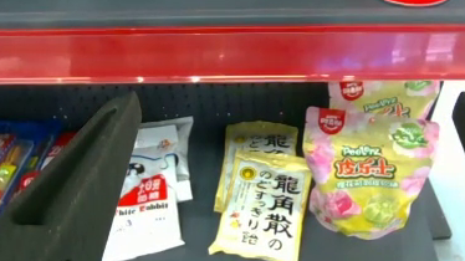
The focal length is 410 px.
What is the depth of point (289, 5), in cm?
29.4
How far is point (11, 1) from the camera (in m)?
0.32
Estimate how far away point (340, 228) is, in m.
0.65
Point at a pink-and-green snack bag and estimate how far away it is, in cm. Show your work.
Location: (368, 151)
Endpoints: (309, 168), (423, 183)
Apparent span = √((423 - 309)² + (183 - 168)²) = 115 px
Actual span ≈ 16.2 cm
Distance = focal length · actual span / apparent span = 410 · 16.2 / 115 = 57.8 cm
